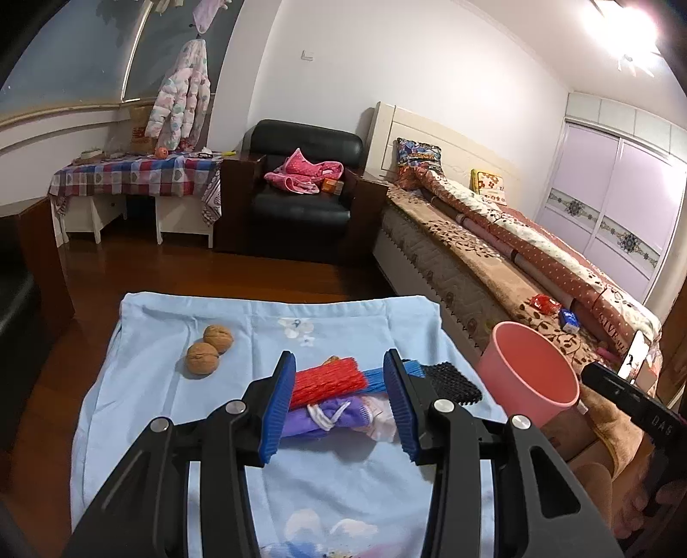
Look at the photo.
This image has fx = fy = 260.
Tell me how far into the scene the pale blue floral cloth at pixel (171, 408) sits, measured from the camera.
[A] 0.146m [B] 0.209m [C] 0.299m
[B]
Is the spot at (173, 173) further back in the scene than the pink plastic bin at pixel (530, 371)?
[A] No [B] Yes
[B]
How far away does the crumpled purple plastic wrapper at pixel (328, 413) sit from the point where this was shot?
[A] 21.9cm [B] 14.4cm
[A]
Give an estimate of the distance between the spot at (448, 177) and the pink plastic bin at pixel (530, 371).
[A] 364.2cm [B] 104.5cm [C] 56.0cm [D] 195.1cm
[D]
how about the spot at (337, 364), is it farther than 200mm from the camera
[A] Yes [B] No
[A]
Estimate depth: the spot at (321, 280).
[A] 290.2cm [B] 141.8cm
[B]
